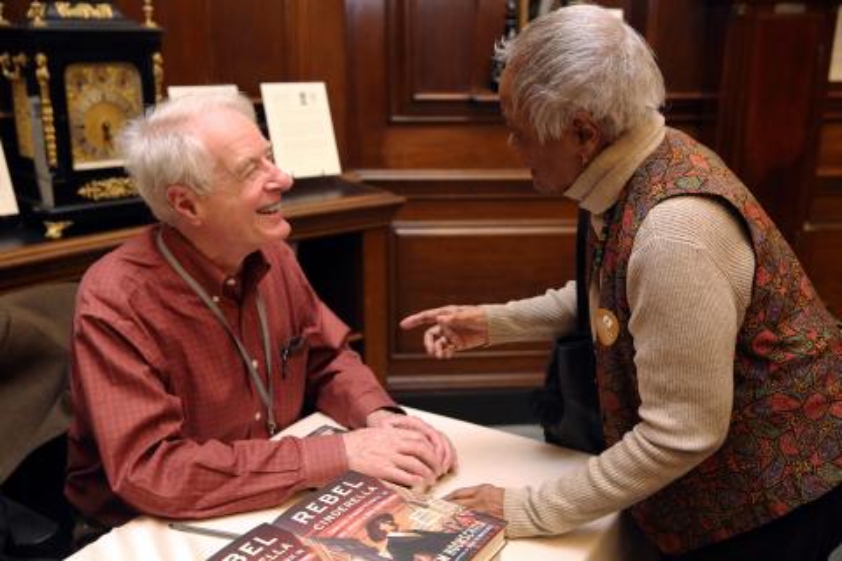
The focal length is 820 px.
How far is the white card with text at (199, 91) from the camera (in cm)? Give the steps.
Endpoints: (167, 92), (238, 89)
Physical size ≈ 18.6 cm
Size in pixels = √((238 - 167)² + (92 - 89)²) = 71 px
Depth = focal length × physical size / size in pixels = 820 × 18.6 / 71 = 214.8 cm
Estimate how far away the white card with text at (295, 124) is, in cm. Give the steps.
Endpoints: (291, 82), (310, 178)
Physical size ≈ 28.7 cm
Size in pixels = √((310 - 291)² + (178 - 82)²) = 98 px
Depth = focal length × physical size / size in pixels = 820 × 28.7 / 98 = 240.1 cm
